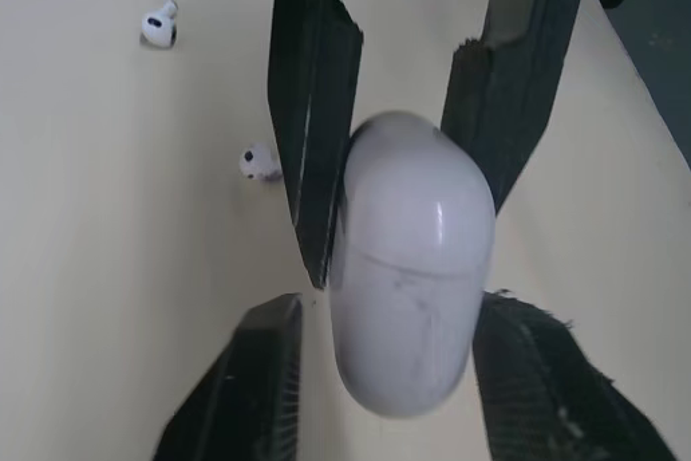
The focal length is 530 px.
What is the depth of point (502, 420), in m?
0.07
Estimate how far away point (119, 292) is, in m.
0.19
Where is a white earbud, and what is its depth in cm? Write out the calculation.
Pixel: (160, 23)
Endpoints: (160, 10), (160, 47)
Size in pixels = 47 - 10 = 37 px
True size ≈ 1.6 cm
Distance from the camera = focal length × true size / size in pixels = 530 × 1.6 / 37 = 22.9 cm
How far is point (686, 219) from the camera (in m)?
0.23
